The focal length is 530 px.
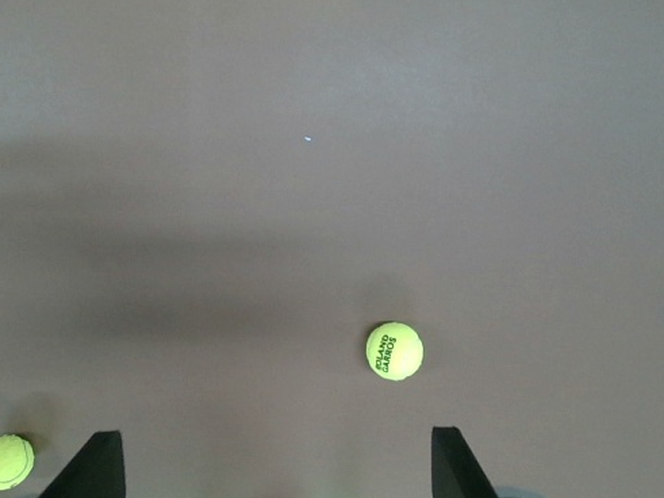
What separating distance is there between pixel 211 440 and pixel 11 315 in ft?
0.999

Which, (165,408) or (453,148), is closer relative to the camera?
(453,148)

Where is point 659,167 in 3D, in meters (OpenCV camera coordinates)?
(0.397, -0.100, 0.645)

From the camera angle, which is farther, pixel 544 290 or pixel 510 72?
pixel 544 290

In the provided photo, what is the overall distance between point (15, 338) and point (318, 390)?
39.7cm

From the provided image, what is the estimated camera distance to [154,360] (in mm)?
669

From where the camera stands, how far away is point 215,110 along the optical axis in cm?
61.2

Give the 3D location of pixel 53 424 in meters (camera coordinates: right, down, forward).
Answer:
(-0.372, 0.234, 0.681)

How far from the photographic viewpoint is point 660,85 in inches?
24.64

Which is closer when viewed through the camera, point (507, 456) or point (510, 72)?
point (510, 72)

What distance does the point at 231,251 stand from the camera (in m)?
0.645

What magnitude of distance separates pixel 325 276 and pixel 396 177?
15.0 centimetres

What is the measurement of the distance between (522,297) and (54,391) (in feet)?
2.031

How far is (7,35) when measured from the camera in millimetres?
586

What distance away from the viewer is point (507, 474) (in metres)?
0.719

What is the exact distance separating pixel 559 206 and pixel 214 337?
0.460 meters

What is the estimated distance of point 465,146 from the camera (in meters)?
0.631

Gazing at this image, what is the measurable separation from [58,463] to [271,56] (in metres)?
0.602

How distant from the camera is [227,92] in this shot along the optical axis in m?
0.608

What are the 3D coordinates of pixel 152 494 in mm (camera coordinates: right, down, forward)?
(-247, 337, 706)

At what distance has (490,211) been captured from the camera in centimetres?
64.7
